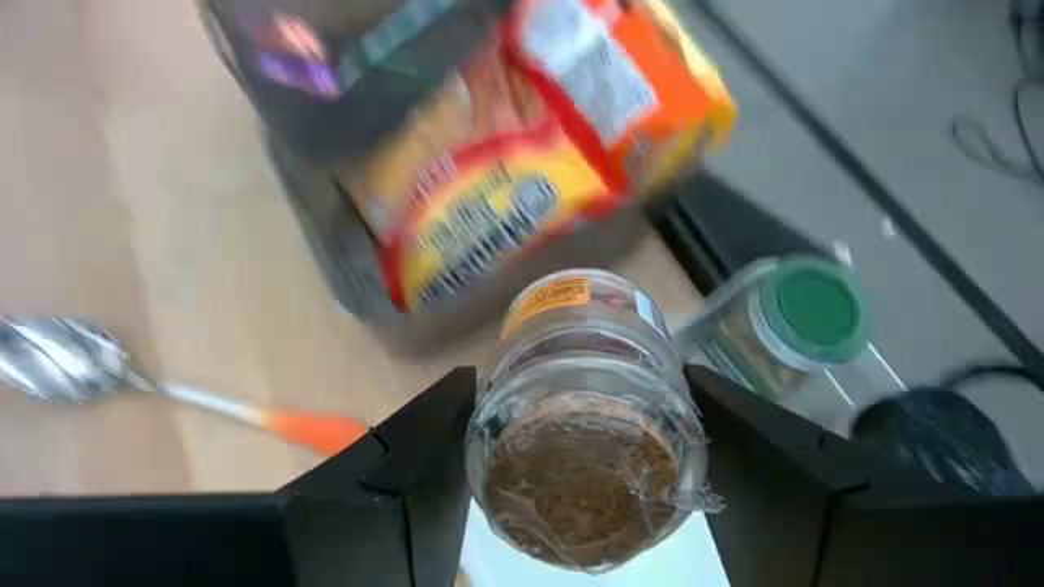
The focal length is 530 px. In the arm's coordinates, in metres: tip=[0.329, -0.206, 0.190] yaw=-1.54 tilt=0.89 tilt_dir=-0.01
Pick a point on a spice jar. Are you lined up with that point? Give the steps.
Spice jar: pixel (583, 428)
Where the gripper would land if lowered straight down: (575, 384)
Gap right in the image: about -0.003 m
Gap up in the image: about -0.016 m
Image right, in the arm's axes = (cos(yaw), sin(yaw)) = (cos(-1.54), sin(-1.54)) = (0.031, -1.000)
Image up, in the arm's axes = (-sin(yaw), cos(yaw)) = (1.000, 0.031)
Move = gap right * image right + gap up * image up = -0.003 * (0.031, -1.000) + (-0.016) * (1.000, 0.031) = (-0.016, 0.003) m
New position = tip + move = (0.329, -0.206) + (-0.016, 0.003) = (0.313, -0.203) m
Length of the move = sqrt((-0.016)^2 + 0.003^2) = 0.016 m
Lined up (within 0.02 m)? 0.016 < 0.02, so yes
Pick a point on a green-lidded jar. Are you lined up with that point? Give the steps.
Green-lidded jar: pixel (811, 313)
Where the gripper would land if lowered straight down: (575, 384)
Gap right in the image: about 0.103 m
Gap up in the image: about 0.057 m
Image right, in the arm's axes = (cos(yaw), sin(yaw)) = (cos(-1.54), sin(-1.54)) = (0.031, -1.000)
Image up, in the arm's axes = (-sin(yaw), cos(yaw)) = (1.000, 0.031)
Move = gap right * image right + gap up * image up = 0.103 * (0.031, -1.000) + 0.057 * (1.000, 0.031) = (0.060, -0.101) m
New position = tip + move = (0.329, -0.206) + (0.060, -0.101) = (0.389, -0.307) m
Length of the move = sqrt(0.060^2 + (-0.101)^2) = 0.117 m
Lined up (within 0.02 m)? 0.117 >= 0.02, so no
